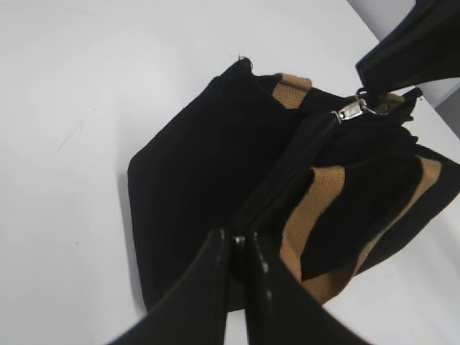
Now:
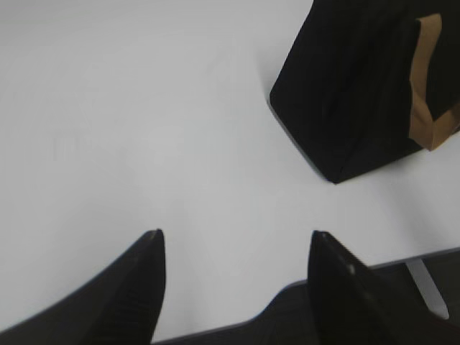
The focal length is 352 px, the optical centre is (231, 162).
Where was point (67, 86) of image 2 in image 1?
out of view
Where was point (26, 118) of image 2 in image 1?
out of view
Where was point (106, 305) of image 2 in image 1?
on the gripper
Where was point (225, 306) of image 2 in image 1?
out of view
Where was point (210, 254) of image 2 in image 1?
out of view
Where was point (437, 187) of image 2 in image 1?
hidden
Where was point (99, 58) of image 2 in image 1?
out of view
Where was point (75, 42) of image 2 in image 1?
out of view
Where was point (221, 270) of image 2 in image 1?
out of view
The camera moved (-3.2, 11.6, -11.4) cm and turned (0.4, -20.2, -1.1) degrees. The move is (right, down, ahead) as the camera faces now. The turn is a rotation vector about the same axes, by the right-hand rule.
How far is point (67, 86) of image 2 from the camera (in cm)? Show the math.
Match in image 1: out of view, so can't triangulate
Depth by eye ≈ 42.4 cm
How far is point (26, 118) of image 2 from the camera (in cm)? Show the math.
Match in image 1: out of view, so can't triangulate
Depth by eye ≈ 39.0 cm
